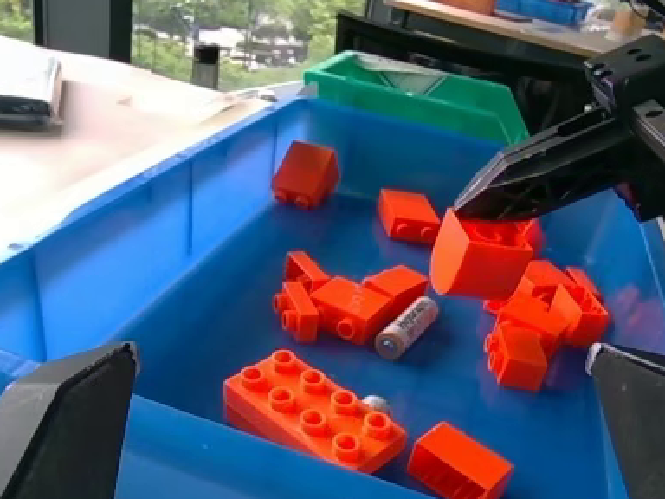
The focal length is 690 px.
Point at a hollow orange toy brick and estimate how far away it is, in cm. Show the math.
Position in the image: (480, 253)
Edge pixels: (480, 298), (489, 222)
Apparent size = √((489 - 480)² + (298 - 222)²) = 77 px
True size ≈ 3.3 cm
Depth = focal length · true size / apparent size = 690 · 3.3 / 77 = 29.6 cm
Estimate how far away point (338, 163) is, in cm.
47.4
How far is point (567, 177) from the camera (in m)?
0.285
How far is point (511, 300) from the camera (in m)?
0.333
